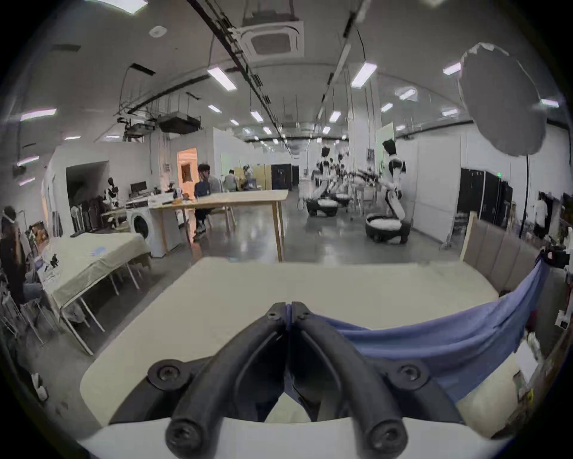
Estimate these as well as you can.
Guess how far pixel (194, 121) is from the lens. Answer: Around 510.4 cm
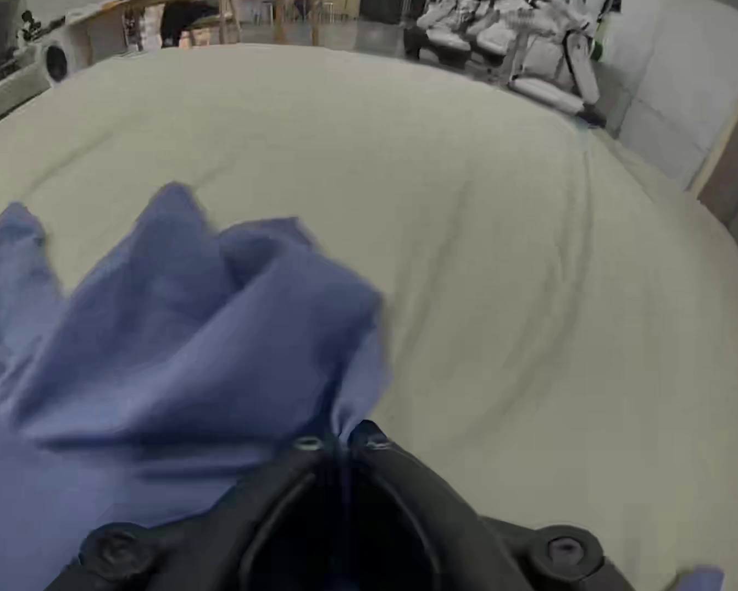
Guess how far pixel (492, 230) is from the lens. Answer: Around 20.2 cm
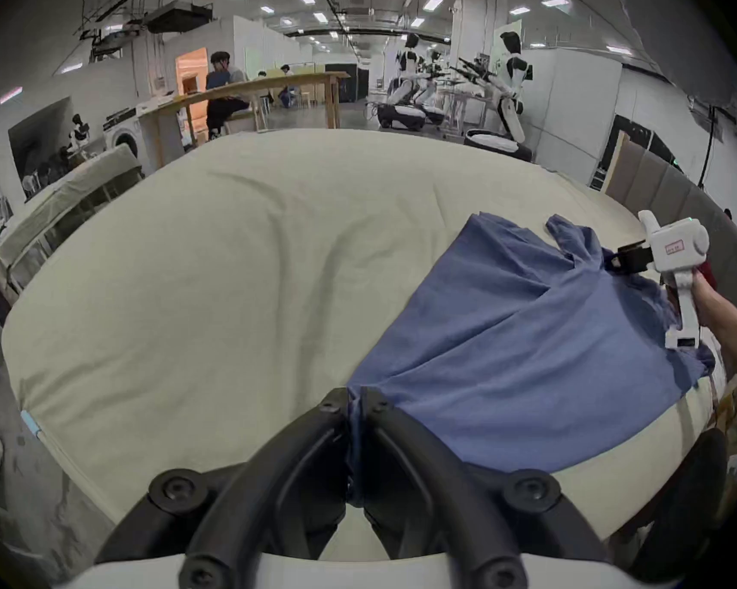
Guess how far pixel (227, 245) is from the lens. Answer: Around 26.8 cm
